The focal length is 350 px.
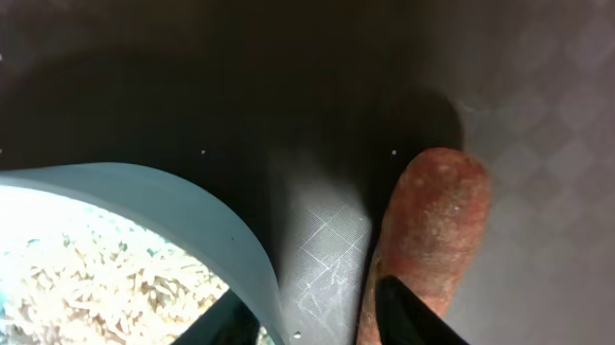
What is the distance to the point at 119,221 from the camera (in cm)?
11.0

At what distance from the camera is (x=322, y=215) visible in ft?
0.385

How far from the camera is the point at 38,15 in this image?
0.326 feet

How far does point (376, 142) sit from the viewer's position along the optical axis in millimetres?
109

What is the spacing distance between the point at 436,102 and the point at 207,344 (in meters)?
0.089

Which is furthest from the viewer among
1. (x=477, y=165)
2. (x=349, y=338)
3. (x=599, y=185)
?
(x=349, y=338)

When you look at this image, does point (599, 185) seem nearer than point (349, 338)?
Yes

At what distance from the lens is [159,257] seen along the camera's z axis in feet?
0.369

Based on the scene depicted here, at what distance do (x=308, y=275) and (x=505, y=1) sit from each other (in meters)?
0.107

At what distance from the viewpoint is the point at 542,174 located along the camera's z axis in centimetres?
11.1

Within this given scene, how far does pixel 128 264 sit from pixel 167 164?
0.035 m

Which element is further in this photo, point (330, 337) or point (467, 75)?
point (330, 337)

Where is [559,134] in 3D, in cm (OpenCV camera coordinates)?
(8.0, -1.2, 10.7)

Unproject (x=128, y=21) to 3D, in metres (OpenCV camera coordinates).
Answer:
(-0.052, -0.044, 0.099)

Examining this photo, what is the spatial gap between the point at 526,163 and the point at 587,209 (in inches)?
1.15

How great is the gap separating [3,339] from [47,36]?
10.2cm

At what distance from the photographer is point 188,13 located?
98mm

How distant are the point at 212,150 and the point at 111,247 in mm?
45

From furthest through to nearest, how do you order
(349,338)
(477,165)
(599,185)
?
(349,338) > (599,185) > (477,165)

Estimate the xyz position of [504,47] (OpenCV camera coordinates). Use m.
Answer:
(0.058, -0.037, 0.099)

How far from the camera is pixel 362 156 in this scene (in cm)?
11.0

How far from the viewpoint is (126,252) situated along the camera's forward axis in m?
0.112
